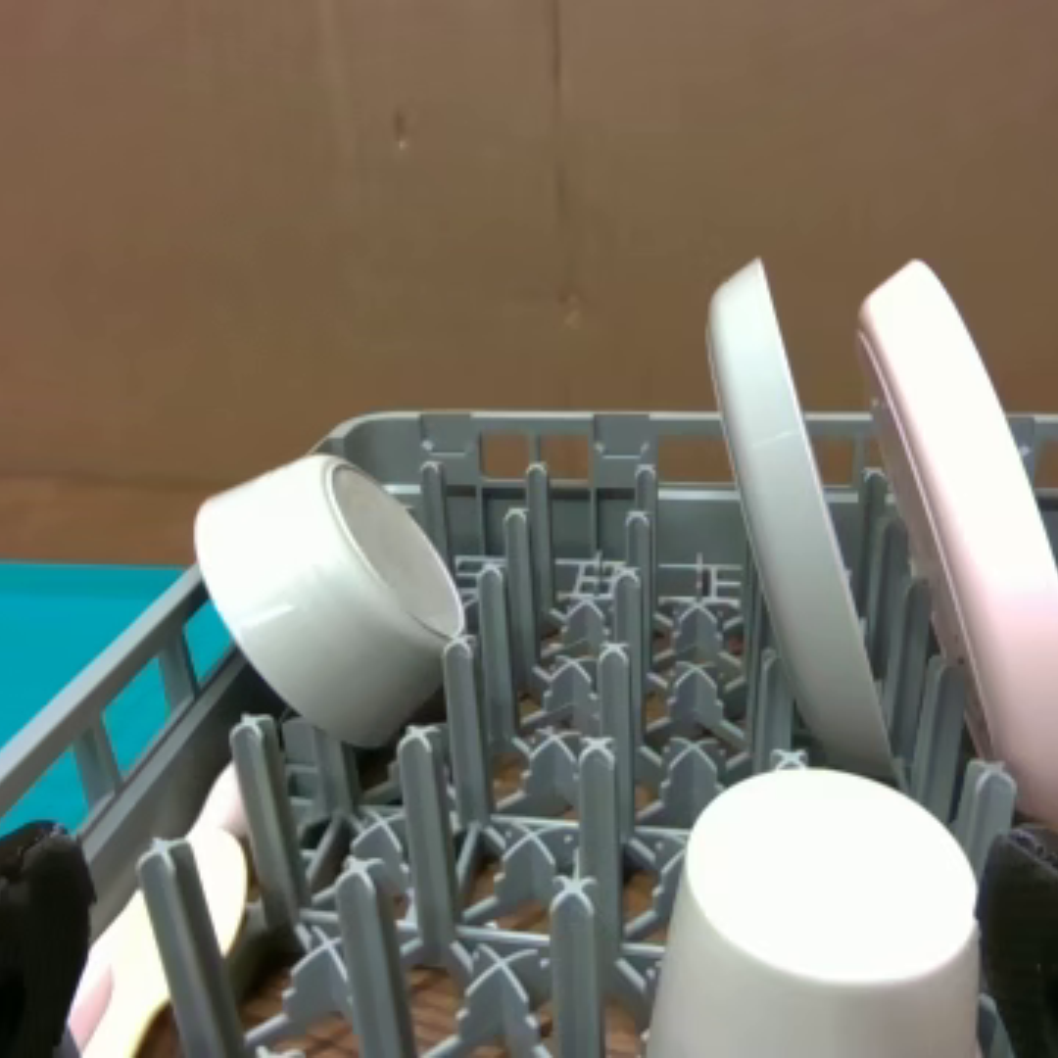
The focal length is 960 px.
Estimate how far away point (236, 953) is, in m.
0.29
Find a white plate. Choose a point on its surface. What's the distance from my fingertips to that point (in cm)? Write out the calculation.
Where the fingertips would meet: pixel (530, 875), depth ≈ 9.5 cm
White plate: pixel (771, 456), depth ≈ 26.0 cm
Ahead = object depth − fingertip depth = 26.0 − 9.5 = 16.5 cm
Right of the fingertips ≈ 6.5 cm
Down from the fingertips ≈ -5.4 cm
Total distance = √(ahead² + right² + down²) = √(16.5² + 6.5² + (-5.4)²) = 18.5 cm
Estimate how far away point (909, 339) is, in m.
0.27
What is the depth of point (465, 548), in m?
0.54
